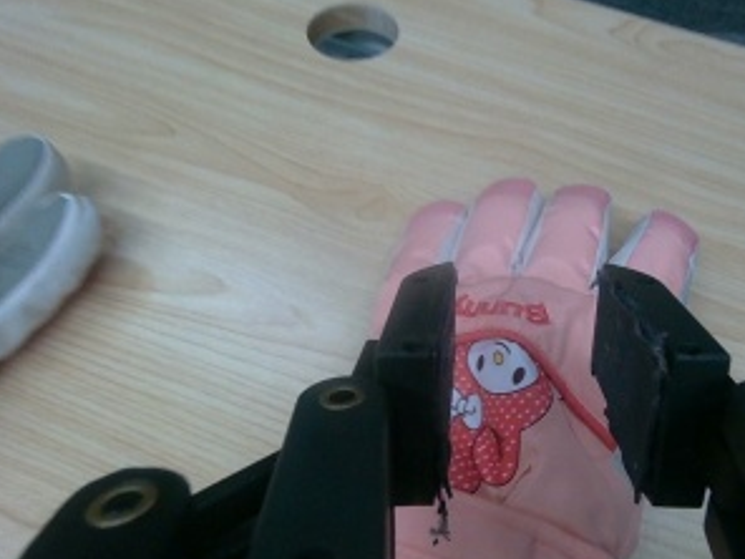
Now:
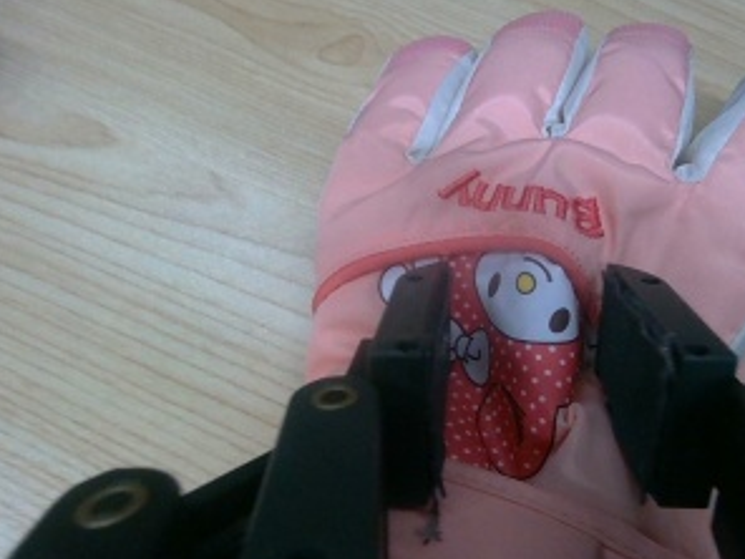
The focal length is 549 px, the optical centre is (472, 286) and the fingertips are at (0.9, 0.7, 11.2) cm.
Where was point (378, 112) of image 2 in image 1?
[405, 261]
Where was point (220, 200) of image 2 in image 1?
[299, 325]
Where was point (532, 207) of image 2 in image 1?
[499, 312]
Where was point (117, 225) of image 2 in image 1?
[235, 347]
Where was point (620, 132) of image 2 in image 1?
[557, 267]
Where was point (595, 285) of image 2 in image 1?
[545, 353]
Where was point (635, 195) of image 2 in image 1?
[568, 304]
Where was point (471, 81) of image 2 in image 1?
[463, 235]
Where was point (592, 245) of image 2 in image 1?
[542, 330]
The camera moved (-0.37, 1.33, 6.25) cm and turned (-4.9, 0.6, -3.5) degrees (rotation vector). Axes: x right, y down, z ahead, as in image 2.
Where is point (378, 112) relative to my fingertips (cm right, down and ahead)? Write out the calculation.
In image 1: (405, 261)
Lens distortion: small
Corrected for the turn = (405, 261) rotated by (4.9, -0.6, 3.5) degrees = (402, 209)
Disparity in y = 209 - 112 = 97 px
Pixels from centre = 209 - 286 = -77 px
Depth = (focal length × move down - pixels from centre × move ahead) / disparity = (549 × 1.33 - (-77) × 6.25) / 97 = (730.17 - (-481.25)) / 97 = 1211.42 / 97 = 12.5 cm
Right of the camera = (x - centre x) × depth / focal length = (378 - 472) × 12.5 / 549 = -2.1 cm
Down from the camera = (y - centre y) × depth / focal length = (112 - 286) × 12.5 / 549 = -4.0 cm
Offset = (right, down, depth) - fingertips = (-2.1, -4.0, 12.5) - (0.9, 0.7, 11.2) = (-3.0, -4.7, 1.3) cm
Would the fingertips close on that exact spot? no
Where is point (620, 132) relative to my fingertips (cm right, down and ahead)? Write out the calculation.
In image 1: (557, 267)
Lens distortion: small
Corrected for the turn = (557, 267) rotated by (4.9, -0.6, 3.5) degrees = (554, 225)
Disparity in y = 225 - 132 = 93 px
Pixels from centre = 225 - 286 = -61 px
Depth = (focal length × move down - pixels from centre × move ahead) / disparity = (549 × 1.33 - (-61) × 6.25) / 93 = (730.17 - (-381.25)) / 93 = 1111.42 / 93 = 12.0 cm
Right of the camera = (x - centre x) × depth / focal length = (620 - 472) × 12.0 / 549 = 3.2 cm
Down from the camera = (y - centre y) × depth / focal length = (132 - 286) × 12.0 / 549 = -3.4 cm
Offset = (right, down, depth) - fingertips = (3.2, -3.4, 12.0) - (0.9, 0.7, 11.2) = (2.3, -4.1, 0.8) cm
Would the fingertips close on that exact spot? no
